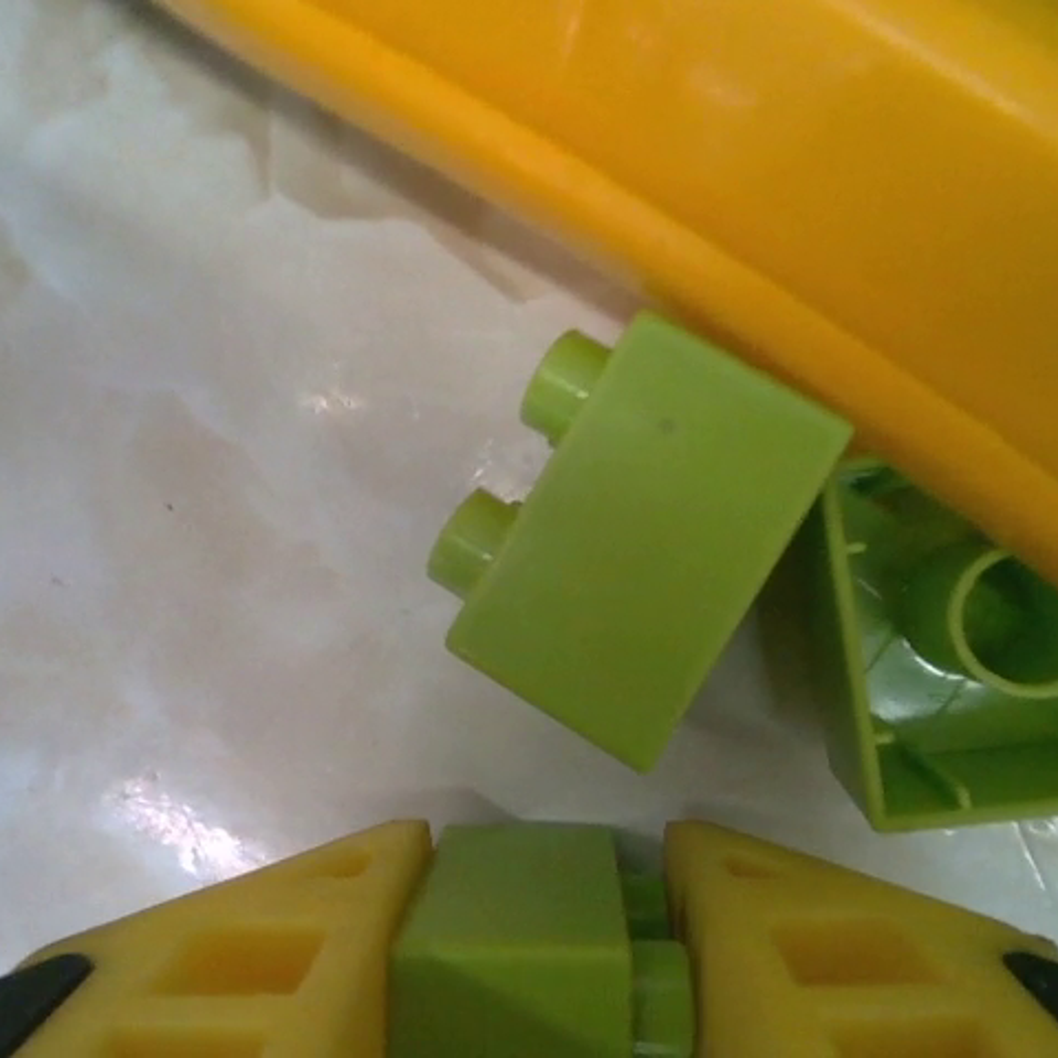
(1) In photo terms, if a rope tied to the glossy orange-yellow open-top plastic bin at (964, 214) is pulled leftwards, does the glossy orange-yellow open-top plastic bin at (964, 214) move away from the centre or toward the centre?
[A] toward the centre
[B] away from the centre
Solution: [A] toward the centre
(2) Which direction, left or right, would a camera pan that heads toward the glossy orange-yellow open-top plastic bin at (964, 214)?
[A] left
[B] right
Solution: [B] right
